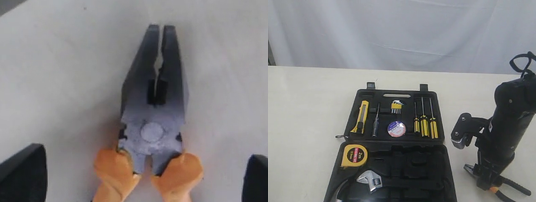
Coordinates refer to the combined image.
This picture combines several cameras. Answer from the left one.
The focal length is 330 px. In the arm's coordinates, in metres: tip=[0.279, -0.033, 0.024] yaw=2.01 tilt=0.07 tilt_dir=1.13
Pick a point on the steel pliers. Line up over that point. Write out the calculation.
Steel pliers: at (153, 111)
Where the gripper would land: (140, 155)
Gap right in the picture ≈ 0.005 m
Gap up in the picture ≈ 0.020 m
Picture right, in the arm's axes = (cos(yaw), sin(yaw)) = (cos(2.01), sin(2.01)) = (-0.425, 0.905)
Picture up, in the arm's axes = (-sin(yaw), cos(yaw)) = (-0.905, -0.425)
Move = gap right × picture right + gap up × picture up = 0.005 × (-0.425, 0.905) + 0.020 × (-0.905, -0.425) = (-0.020, -0.004) m
Goal = tip + move = (0.279, -0.033) + (-0.020, -0.004) = (0.259, -0.037) m
Length of the move = √((-0.020)² + (-0.004)²) = 0.02040 m
Already lined up (within 0.02 m)? 0.02040 ≥ 0.02, so no
